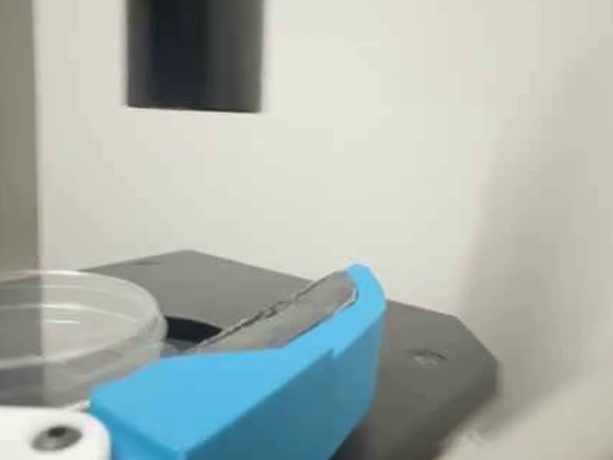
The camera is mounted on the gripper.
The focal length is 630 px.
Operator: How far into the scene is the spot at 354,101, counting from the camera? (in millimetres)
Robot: 454 mm
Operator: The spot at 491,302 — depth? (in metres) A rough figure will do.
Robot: 0.44 m
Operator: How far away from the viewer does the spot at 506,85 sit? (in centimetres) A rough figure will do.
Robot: 41 cm
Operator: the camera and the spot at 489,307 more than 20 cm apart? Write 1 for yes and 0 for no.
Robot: 1
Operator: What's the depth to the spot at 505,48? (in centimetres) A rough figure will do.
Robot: 41 cm
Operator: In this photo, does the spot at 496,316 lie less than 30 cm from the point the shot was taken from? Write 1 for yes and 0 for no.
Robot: 0
